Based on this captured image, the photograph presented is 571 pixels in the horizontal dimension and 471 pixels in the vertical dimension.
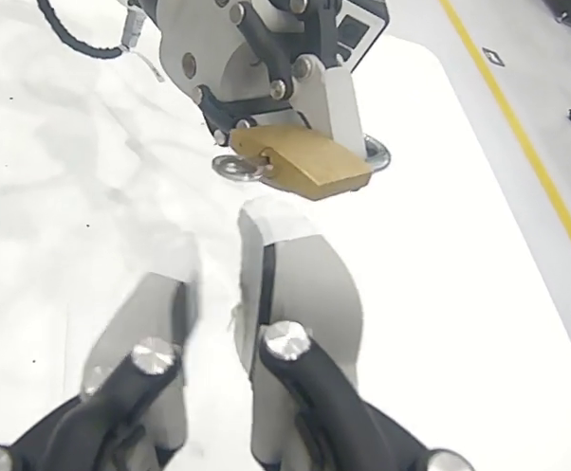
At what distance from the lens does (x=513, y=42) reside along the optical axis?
2.89 m

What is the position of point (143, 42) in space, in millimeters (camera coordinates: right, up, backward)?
(-129, 184, -407)

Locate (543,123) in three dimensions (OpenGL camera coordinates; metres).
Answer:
(1.291, 0.562, -2.458)

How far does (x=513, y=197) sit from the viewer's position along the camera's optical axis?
195.0 centimetres

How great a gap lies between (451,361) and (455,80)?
2181 millimetres

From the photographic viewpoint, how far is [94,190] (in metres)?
0.31

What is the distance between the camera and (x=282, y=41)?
0.597 ft

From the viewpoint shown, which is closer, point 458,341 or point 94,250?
point 94,250

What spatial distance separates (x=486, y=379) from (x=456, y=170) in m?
0.23

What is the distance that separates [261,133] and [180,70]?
69 mm

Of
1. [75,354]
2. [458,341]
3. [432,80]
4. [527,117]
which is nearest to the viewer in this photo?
[75,354]

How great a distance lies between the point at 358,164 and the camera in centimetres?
17.3

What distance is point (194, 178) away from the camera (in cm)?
35.6

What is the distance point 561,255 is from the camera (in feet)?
6.22

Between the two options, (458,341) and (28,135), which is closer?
(28,135)

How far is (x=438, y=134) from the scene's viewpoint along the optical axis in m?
0.55

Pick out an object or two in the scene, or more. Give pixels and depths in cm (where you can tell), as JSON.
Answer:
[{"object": "key", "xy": [242, 166]}, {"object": "padlock", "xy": [298, 163], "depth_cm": 16.3}]

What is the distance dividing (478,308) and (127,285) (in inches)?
12.21
